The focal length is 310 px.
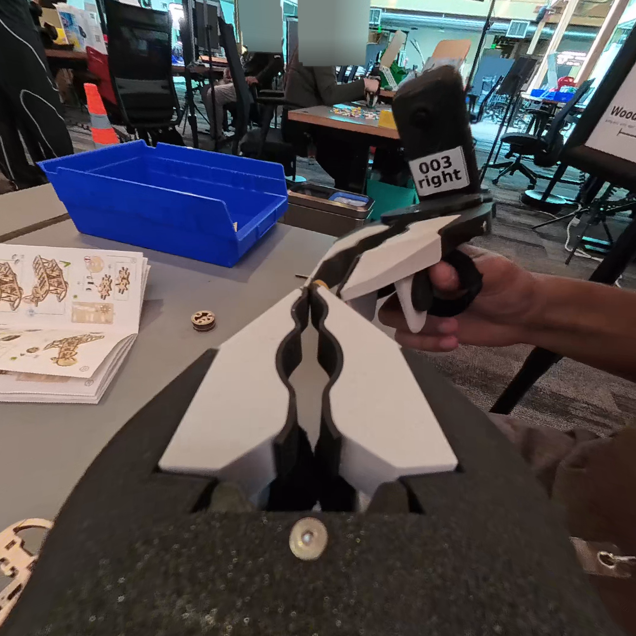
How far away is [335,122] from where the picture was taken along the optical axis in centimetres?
143.9

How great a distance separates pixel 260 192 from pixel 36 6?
8.508 ft

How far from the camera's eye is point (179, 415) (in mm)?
74

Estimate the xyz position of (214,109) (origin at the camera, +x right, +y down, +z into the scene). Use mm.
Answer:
(-938, -1876, 2823)

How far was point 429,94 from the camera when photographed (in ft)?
0.673

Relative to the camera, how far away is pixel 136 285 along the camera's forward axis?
0.336 meters

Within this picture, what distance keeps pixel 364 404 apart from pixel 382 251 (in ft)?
0.314

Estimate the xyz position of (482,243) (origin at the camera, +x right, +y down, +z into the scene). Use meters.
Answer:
(1.178, -0.535, 2.271)

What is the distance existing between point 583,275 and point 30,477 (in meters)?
2.697

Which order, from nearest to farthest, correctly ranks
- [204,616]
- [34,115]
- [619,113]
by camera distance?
1. [204,616]
2. [619,113]
3. [34,115]

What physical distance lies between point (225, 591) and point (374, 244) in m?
0.190

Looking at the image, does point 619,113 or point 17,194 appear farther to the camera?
point 17,194

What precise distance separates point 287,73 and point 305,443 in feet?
7.655

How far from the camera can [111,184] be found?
0.408 m

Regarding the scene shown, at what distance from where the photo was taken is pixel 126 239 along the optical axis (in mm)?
475

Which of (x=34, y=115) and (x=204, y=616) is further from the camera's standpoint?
(x=34, y=115)

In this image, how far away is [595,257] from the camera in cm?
230.0

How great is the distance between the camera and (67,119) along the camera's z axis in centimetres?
388.8

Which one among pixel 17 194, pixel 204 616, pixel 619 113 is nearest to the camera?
pixel 204 616

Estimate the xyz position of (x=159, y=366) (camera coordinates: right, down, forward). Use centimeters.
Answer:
(-15.6, 4.8, 30.5)

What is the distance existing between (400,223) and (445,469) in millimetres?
190

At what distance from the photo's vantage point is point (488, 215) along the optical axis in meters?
0.183
